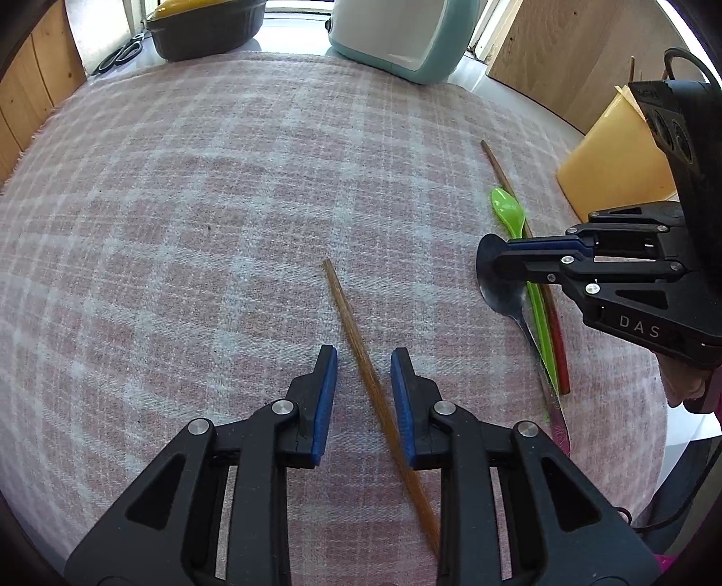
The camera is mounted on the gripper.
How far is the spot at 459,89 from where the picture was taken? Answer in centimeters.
25.6 centimeters
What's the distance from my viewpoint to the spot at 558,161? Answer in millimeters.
255 millimeters
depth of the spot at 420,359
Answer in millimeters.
136 millimeters
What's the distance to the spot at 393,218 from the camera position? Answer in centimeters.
16.4 centimeters
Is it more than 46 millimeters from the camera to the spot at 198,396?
yes
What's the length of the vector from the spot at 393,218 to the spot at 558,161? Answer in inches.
10.5 inches
